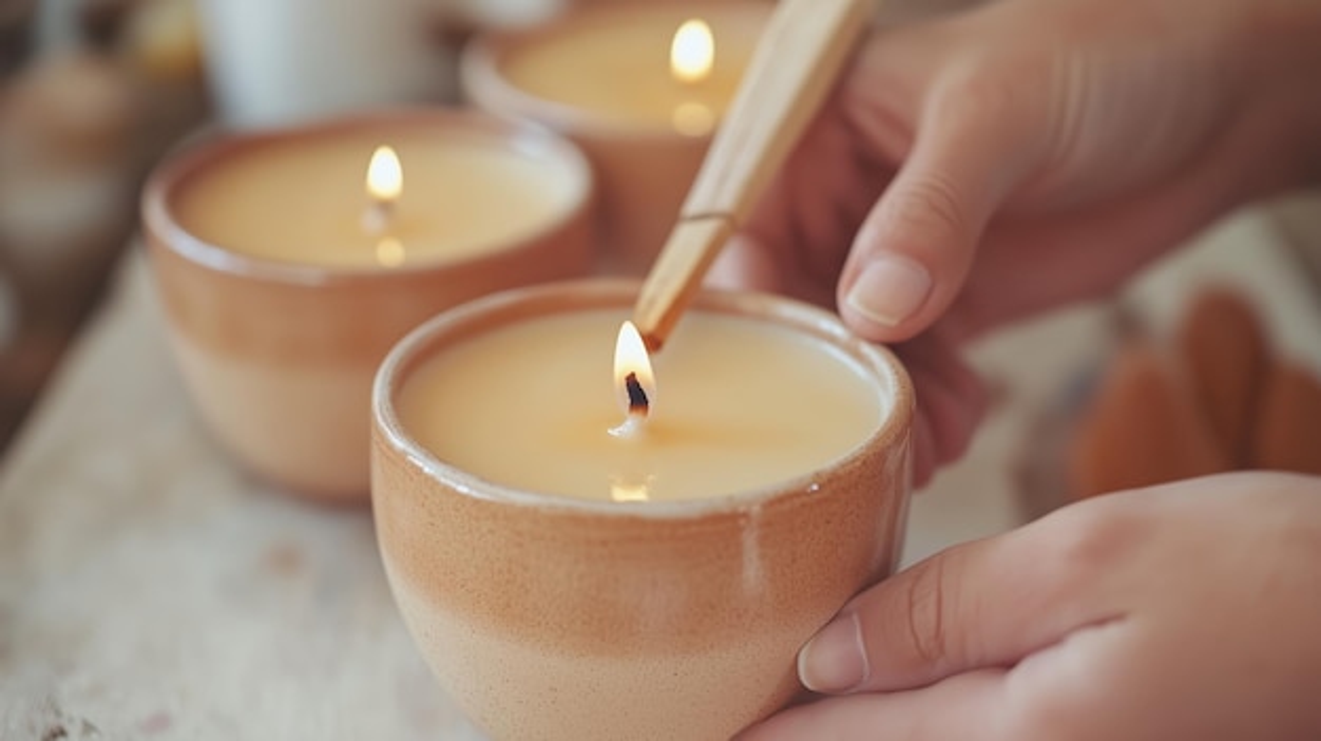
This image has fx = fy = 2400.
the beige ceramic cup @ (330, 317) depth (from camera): 46.7 cm
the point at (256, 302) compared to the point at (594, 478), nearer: the point at (594, 478)
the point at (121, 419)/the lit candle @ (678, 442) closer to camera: the lit candle @ (678, 442)
